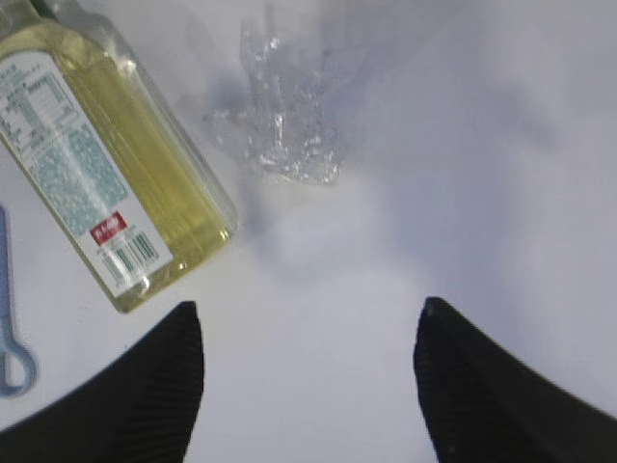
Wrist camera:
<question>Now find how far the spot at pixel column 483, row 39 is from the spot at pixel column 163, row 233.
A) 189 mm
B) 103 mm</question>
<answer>A</answer>
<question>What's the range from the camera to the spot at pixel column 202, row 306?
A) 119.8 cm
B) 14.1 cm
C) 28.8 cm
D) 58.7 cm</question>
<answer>C</answer>
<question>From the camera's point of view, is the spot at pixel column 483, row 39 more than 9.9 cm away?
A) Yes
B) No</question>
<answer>A</answer>
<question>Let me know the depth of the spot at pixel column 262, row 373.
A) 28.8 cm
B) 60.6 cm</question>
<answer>A</answer>
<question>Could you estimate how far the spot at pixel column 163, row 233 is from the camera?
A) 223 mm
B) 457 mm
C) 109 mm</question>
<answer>A</answer>
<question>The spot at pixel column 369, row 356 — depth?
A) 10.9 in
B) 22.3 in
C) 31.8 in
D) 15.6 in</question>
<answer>A</answer>
